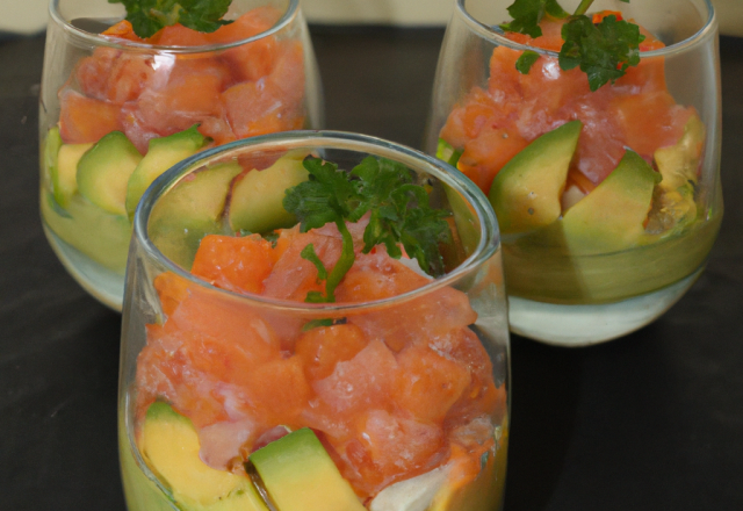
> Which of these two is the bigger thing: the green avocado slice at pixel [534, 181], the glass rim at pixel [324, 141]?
glass rim
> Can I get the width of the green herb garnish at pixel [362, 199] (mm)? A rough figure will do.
30
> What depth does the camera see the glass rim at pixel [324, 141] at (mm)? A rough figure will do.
243
